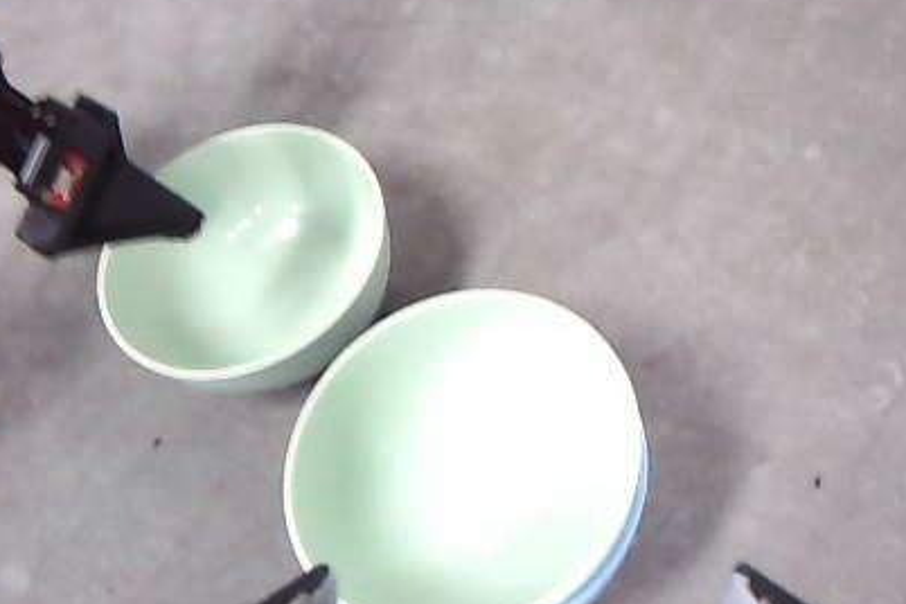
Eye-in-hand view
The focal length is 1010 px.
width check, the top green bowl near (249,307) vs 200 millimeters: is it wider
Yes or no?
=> No.
